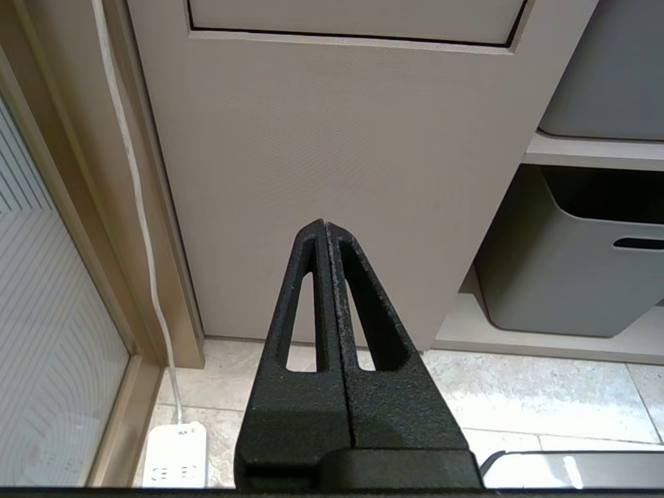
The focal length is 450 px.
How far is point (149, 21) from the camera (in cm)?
42.1
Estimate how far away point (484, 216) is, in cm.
56.8
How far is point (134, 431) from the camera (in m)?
0.713
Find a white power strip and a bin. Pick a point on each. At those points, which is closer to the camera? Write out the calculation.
White power strip: at (176, 462), depth ≈ 70.7 cm
Bin: at (604, 234), depth ≈ 60.8 cm
Depths: 60.8 < 70.7
Closer to the camera: bin
